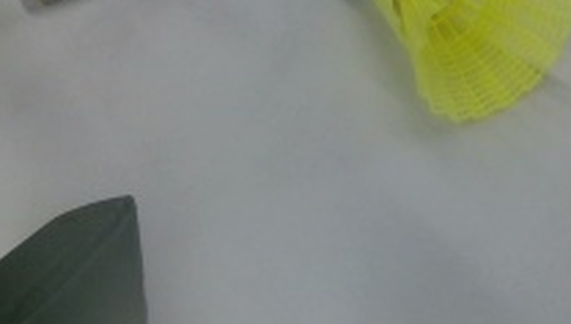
> What's the distance to the spot at pixel (347, 251) from the camera position?
A) 32 centimetres B) 52 centimetres C) 20 centimetres
C
> Next: the spot at pixel (6, 124) or the spot at pixel (533, 237), which is closer to the camera?
A) the spot at pixel (6, 124) B) the spot at pixel (533, 237)
B
> Guess how far the spot at pixel (402, 119) is from the lens.
A) 35 centimetres B) 22 centimetres
B
